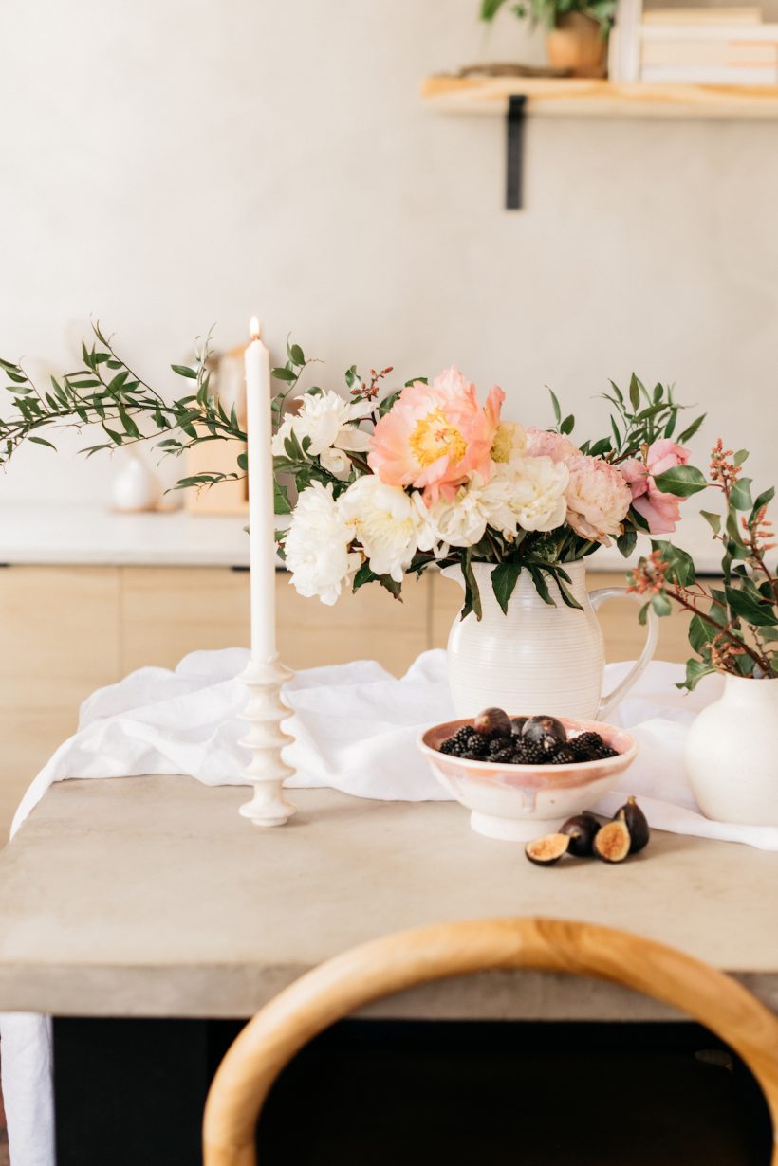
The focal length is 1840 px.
narrower than 0.05 m, the pink peony near <436, 436>?
(A) Yes
(B) No
(B)
Before I go further, how long is the white ceramic candlestick holder near <266, 741>?
(A) 0.07 m
(B) 0.13 m
(C) 0.04 m
(D) 0.23 m
(B)
Longest visible extent of the bowl of blackberries near <527, 769>?
(A) 0.15 m
(B) 0.08 m
(A)
Teleop here, how wide is the white ceramic candlestick holder near <266, 741> so I can set the jaws?
(A) 0.04 m
(B) 0.09 m
(A)
How long would the white taper candle near <261, 498> be if I held it up to a ruler?
(A) 0.26 m
(B) 0.54 m
(C) 0.38 m
(D) 0.76 m
(A)
Quick question, how long is the white ceramic vase near <535, 652>?
(A) 0.05 m
(B) 0.17 m
(C) 0.09 m
(D) 0.30 m
(B)
